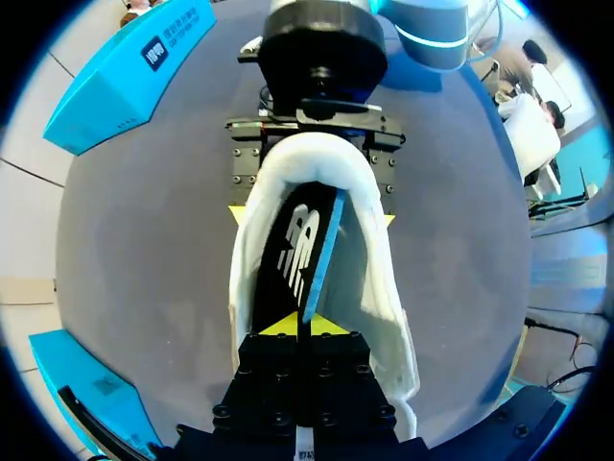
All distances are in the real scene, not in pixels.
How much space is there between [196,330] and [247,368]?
147 mm

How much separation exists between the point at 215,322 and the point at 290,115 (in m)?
0.195

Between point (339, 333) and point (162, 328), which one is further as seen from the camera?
point (162, 328)

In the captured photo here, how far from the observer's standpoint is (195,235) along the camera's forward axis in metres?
0.184

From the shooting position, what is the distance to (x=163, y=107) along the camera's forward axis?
20.7 centimetres

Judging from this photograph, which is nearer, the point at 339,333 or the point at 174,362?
the point at 339,333

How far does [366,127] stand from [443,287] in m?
0.180

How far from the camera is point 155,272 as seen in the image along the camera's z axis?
0.179 m

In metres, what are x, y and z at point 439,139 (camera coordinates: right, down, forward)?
(0.175, -0.124, 0.200)

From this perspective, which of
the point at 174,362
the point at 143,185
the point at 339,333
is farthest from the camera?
the point at 143,185

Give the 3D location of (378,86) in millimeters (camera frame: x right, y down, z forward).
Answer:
(99, -201, 208)

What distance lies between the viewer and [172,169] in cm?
19.3

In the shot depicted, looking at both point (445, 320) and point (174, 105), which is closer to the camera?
point (445, 320)

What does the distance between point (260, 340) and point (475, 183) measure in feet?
0.969

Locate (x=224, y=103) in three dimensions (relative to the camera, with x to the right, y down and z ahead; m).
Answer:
(-0.104, -0.168, 0.204)

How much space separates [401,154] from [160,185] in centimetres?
28.1

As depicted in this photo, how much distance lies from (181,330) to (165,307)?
0.103ft

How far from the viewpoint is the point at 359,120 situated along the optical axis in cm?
11.8

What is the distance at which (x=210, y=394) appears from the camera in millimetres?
162

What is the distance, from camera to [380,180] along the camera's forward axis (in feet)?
0.440

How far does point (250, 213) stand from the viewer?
3.86 inches

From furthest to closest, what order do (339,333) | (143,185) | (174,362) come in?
1. (143,185)
2. (174,362)
3. (339,333)

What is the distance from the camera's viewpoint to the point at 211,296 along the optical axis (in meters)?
0.177
